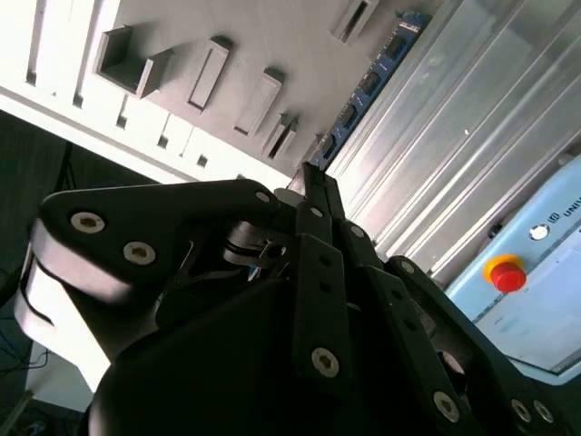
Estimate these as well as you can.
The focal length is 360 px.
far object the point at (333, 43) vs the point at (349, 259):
The point at (333, 43)
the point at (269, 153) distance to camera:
30.5 centimetres
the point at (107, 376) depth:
5.6 centimetres
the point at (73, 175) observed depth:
119.5 centimetres
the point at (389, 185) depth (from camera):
35.0 centimetres
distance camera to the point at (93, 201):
8.1 centimetres
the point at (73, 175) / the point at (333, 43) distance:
119.1 centimetres
